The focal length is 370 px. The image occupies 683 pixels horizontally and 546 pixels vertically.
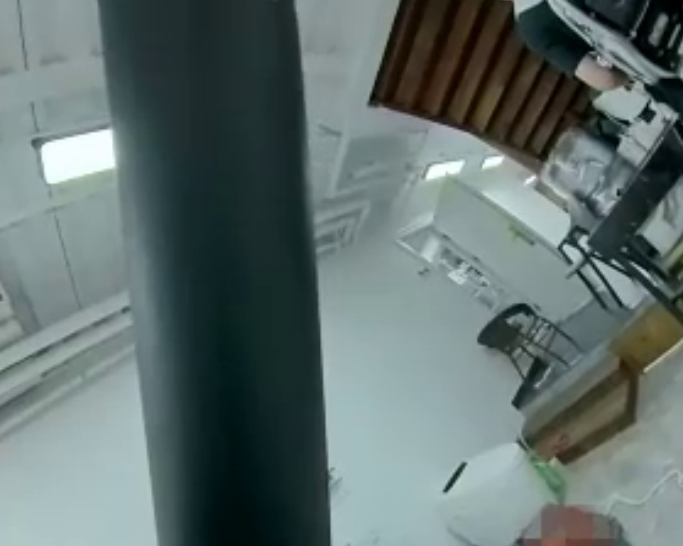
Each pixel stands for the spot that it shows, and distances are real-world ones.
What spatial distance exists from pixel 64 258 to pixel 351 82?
2254 mm

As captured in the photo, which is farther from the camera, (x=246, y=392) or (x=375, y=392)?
(x=375, y=392)

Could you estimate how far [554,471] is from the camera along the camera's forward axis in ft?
6.42

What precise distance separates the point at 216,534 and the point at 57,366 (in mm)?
2497

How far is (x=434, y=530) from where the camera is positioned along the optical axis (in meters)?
1.90

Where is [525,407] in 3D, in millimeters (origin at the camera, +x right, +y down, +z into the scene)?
(1568, 1024, 2905)

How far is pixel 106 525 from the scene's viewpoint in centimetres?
132.8

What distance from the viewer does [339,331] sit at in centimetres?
294.0

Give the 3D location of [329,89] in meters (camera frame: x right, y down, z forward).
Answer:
(-0.055, -1.397, 2.880)

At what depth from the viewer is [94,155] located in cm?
138.2

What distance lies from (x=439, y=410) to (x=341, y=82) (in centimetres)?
252.2

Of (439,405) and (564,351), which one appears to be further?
(564,351)

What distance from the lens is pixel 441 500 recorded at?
1.87 m

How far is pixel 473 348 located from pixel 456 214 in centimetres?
184.9

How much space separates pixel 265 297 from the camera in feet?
0.23

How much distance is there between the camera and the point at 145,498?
4.967ft

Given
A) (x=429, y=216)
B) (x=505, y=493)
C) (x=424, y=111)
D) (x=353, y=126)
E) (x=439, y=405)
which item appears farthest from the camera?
(x=429, y=216)

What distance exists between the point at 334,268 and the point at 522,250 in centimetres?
214.4

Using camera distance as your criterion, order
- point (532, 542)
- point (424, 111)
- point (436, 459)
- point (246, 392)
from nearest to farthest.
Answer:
point (246, 392) → point (532, 542) → point (436, 459) → point (424, 111)

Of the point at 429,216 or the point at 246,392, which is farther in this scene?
the point at 429,216

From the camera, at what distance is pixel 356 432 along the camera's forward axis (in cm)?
226.0

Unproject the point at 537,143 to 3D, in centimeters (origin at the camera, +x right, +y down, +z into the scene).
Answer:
(202.3, -140.2, 390.2)

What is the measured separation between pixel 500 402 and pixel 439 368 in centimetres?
60.8
